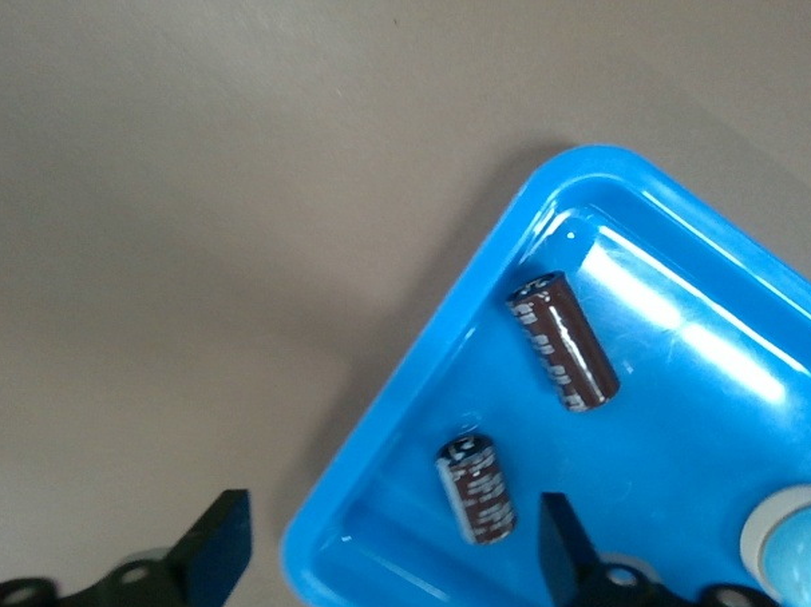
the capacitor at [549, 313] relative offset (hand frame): 2.5in right, 2.5in up, 2.6in forward
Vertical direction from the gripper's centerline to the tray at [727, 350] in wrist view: Up
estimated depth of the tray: 10.1in
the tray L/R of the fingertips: Right
